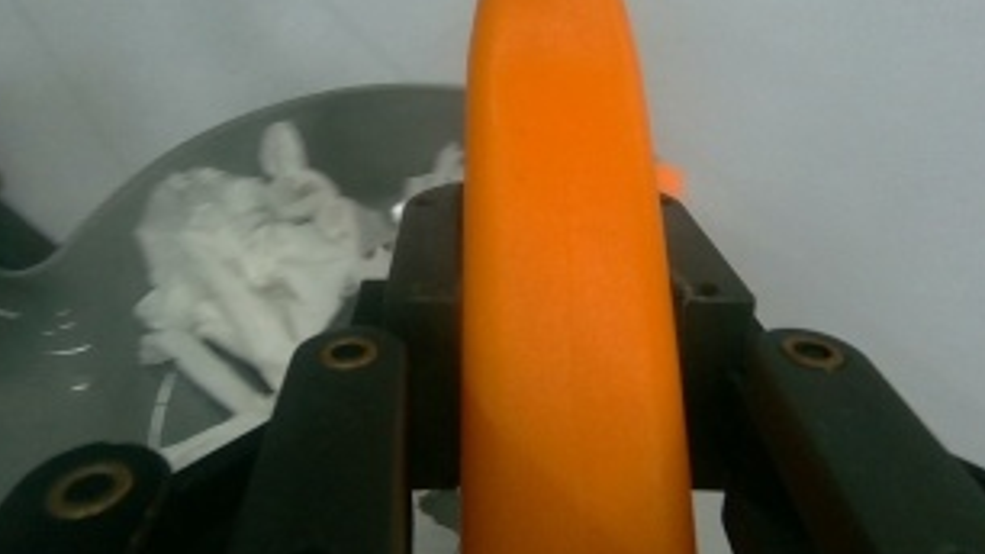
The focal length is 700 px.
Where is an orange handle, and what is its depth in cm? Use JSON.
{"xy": [577, 523], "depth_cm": 6.7}
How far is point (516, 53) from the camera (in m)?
0.089
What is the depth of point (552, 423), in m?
0.070
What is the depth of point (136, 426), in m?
0.185
